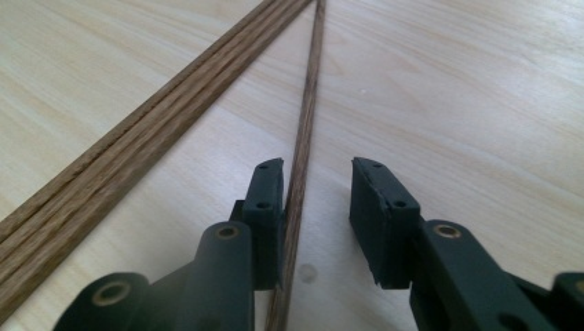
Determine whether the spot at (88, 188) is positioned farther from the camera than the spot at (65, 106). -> no
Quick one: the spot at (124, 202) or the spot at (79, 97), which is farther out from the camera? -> spot at (79, 97)
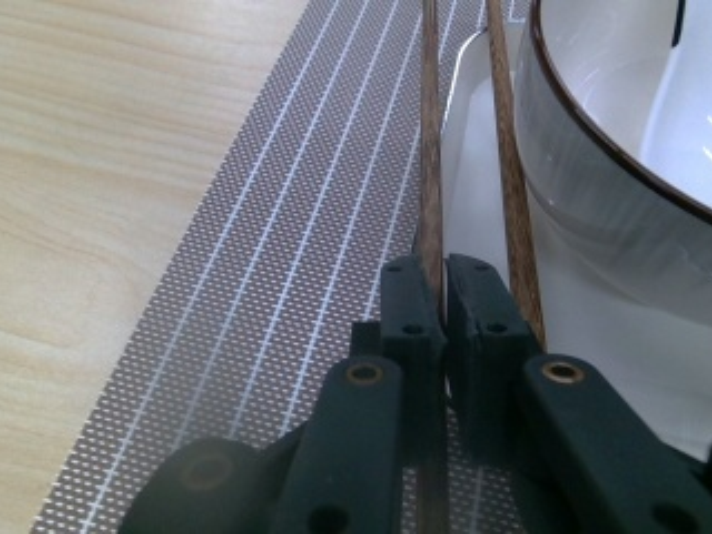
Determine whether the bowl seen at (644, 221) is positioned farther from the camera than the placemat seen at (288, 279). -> no
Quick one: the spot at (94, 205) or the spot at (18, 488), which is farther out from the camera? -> spot at (94, 205)
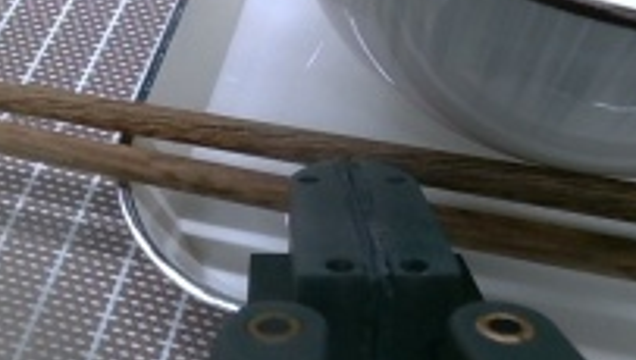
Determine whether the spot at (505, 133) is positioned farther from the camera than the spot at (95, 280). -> no
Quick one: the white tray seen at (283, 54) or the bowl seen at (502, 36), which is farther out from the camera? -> white tray
